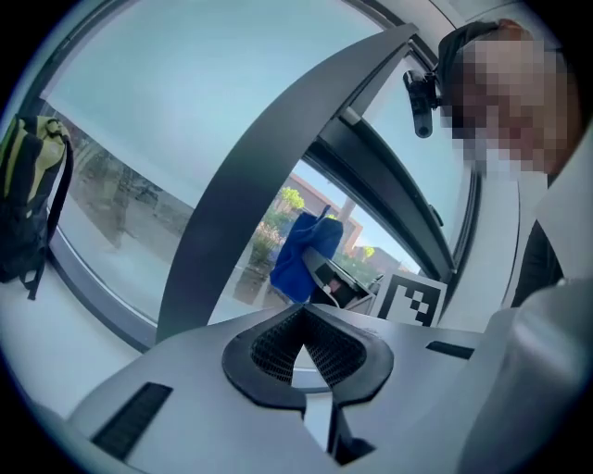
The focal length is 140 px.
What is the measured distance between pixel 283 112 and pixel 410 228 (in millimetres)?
385

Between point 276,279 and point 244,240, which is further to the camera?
point 276,279

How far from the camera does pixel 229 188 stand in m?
0.15

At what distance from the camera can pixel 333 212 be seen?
1.181ft

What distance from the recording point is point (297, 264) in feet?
0.70

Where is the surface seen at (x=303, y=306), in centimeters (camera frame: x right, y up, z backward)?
(0.3, -5.4, -9.8)

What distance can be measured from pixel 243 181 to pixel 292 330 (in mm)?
159

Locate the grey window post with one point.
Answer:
(269,176)

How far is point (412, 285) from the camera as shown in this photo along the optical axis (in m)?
0.10

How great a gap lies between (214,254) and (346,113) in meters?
0.32

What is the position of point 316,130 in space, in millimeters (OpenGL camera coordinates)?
(23, 141, -162)

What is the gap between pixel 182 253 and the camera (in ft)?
0.50

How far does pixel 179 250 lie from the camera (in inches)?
5.88

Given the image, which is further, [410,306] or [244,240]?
[244,240]

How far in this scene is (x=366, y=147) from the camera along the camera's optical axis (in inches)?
9.36

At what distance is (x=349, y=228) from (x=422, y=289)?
29.9 centimetres

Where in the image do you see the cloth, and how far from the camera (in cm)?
(297, 253), 21.5 cm

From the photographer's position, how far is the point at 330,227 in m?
0.21

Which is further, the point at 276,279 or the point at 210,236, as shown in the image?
the point at 276,279
